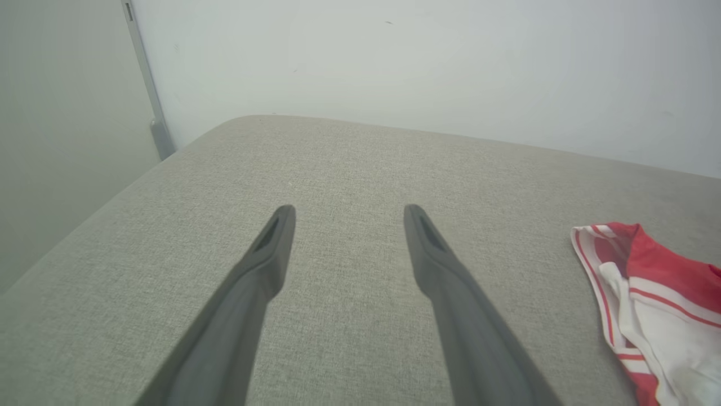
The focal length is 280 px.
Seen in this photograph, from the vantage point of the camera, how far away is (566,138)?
646mm

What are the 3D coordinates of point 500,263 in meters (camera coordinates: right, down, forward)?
(0.128, 0.063, 0.247)

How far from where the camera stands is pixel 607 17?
50.7cm

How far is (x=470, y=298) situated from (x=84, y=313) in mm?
273

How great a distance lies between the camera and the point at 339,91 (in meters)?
0.671

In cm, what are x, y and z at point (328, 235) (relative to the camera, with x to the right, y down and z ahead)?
(-2.9, 4.0, 26.0)

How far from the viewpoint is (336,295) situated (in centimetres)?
21.4

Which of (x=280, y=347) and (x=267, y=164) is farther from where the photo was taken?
(x=267, y=164)

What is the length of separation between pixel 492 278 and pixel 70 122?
2.621ft

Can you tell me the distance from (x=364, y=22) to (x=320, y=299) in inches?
22.88

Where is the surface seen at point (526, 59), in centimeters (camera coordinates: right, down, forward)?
(35.4, -28.1, 57.1)

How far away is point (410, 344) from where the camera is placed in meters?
0.191

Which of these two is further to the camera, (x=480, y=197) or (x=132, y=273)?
(x=480, y=197)

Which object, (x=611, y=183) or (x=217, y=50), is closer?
(x=611, y=183)

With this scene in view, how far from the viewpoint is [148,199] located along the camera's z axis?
0.992 feet

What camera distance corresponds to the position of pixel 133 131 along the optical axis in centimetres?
69.5

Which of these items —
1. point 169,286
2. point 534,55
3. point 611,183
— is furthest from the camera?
point 534,55

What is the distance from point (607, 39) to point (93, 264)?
86.9 cm

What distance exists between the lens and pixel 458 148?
17.64 inches

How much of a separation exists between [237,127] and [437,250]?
487 mm

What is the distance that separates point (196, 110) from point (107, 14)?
268 mm

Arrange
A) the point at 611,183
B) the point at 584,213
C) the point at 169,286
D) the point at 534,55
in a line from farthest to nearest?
the point at 534,55, the point at 611,183, the point at 584,213, the point at 169,286

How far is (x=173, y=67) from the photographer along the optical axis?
0.702 metres
